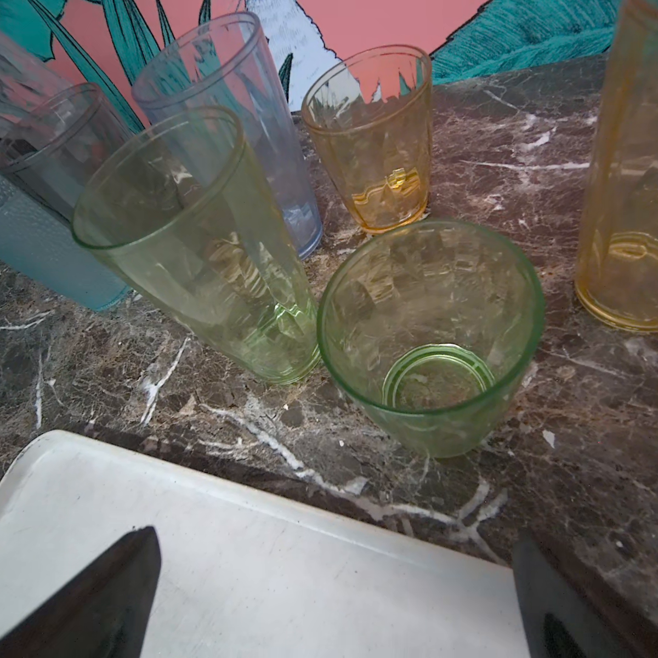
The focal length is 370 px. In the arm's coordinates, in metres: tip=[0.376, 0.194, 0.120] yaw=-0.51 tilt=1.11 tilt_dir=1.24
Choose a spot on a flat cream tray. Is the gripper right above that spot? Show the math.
Flat cream tray: pixel (267, 569)
Where the gripper would land: (402, 581)
Offset right in the picture ≈ -0.071 m
Offset up in the picture ≈ 0.006 m
Picture right, in the arm's axes = (cos(yaw), sin(yaw)) = (cos(-0.51), sin(-0.51)) = (0.873, -0.488)
Picture up, in the arm's axes = (-sin(yaw), cos(yaw)) = (0.488, 0.873)
Move = offset right × picture right + offset up × picture up = -0.071 × (0.873, -0.488) + 0.006 × (0.488, 0.873) = (-0.059, 0.040) m
Target = tip + move = (0.376, 0.194) + (-0.059, 0.040) = (0.317, 0.234) m
Length of the move = √((-0.059)² + 0.040²) = 0.071 m
Lined up (within 0.02 m)? 0.071 ≥ 0.02, so no
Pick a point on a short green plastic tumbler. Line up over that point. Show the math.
Short green plastic tumbler: pixel (430, 342)
Where the gripper would land: (402, 581)
Offset right in the picture ≈ 0.030 m
Offset up in the picture ≈ 0.115 m
Picture right, in the arm's axes = (cos(yaw), sin(yaw)) = (cos(-0.51), sin(-0.51)) = (0.873, -0.488)
Picture up, in the arm's axes = (-sin(yaw), cos(yaw)) = (0.488, 0.873)
Move = offset right × picture right + offset up × picture up = 0.030 × (0.873, -0.488) + 0.115 × (0.488, 0.873) = (0.082, 0.086) m
Target = tip + move = (0.376, 0.194) + (0.082, 0.086) = (0.458, 0.280) m
Length of the move = √(0.082² + 0.086²) = 0.119 m
Already lined up (within 0.02 m)? 0.119 ≥ 0.02, so no
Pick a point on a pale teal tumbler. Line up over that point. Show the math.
Pale teal tumbler: pixel (39, 250)
Where the gripper would land: (402, 581)
Offset right in the picture ≈ -0.252 m
Offset up in the picture ≈ 0.205 m
Picture right, in the arm's axes = (cos(yaw), sin(yaw)) = (cos(-0.51), sin(-0.51)) = (0.873, -0.488)
Picture up, in the arm's axes = (-sin(yaw), cos(yaw)) = (0.488, 0.873)
Move = offset right × picture right + offset up × picture up = -0.252 × (0.873, -0.488) + 0.205 × (0.488, 0.873) = (-0.120, 0.302) m
Target = tip + move = (0.376, 0.194) + (-0.120, 0.302) = (0.256, 0.496) m
Length of the move = √((-0.120)² + 0.302²) = 0.325 m
Already lined up (within 0.02 m)? 0.325 ≥ 0.02, so no
